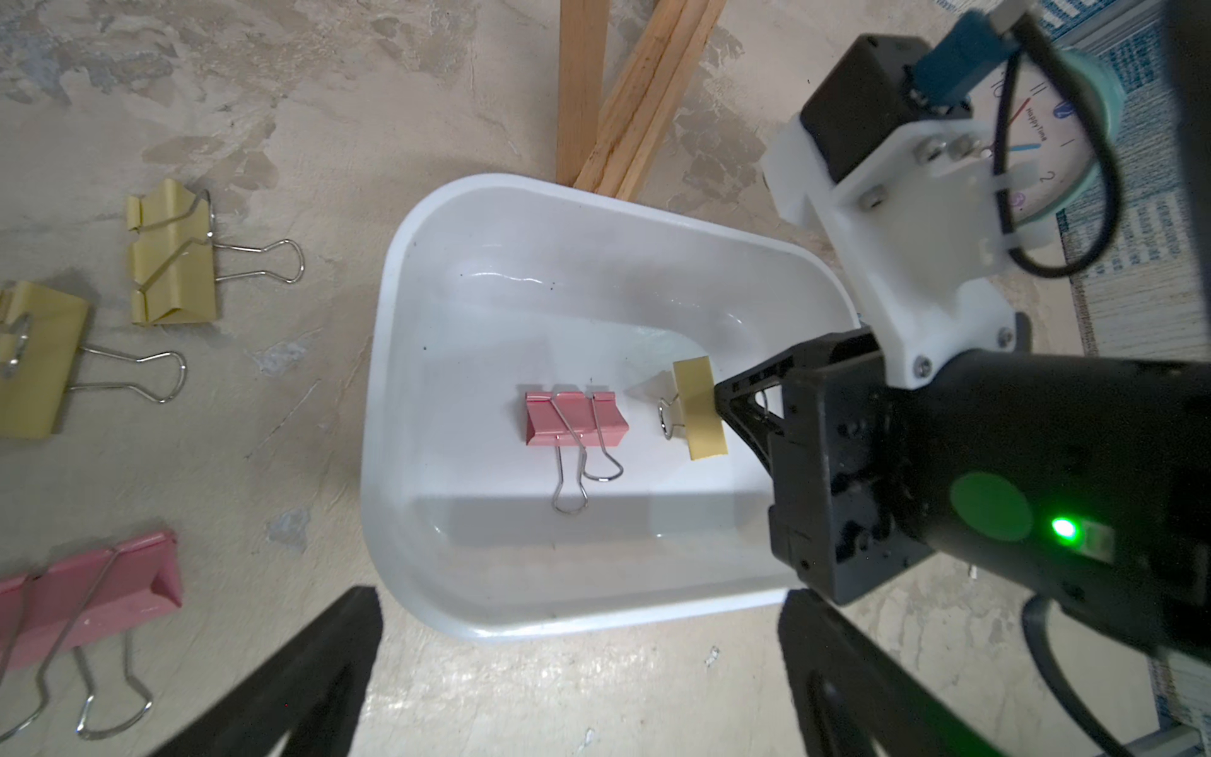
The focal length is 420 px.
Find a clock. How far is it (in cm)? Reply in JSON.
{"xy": [1049, 140], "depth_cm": 29.7}
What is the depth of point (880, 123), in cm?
11.2
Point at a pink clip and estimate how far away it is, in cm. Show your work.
Pixel: (544, 427)
Edge pixels: (528, 419), (623, 419)
Apparent size = 623 - 528 = 95 px
Real size ≈ 5.0 cm
Depth = focal length · real size / apparent size = 420 · 5.0 / 95 = 22.1 cm
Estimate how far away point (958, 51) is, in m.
0.11
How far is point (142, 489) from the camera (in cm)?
16.2
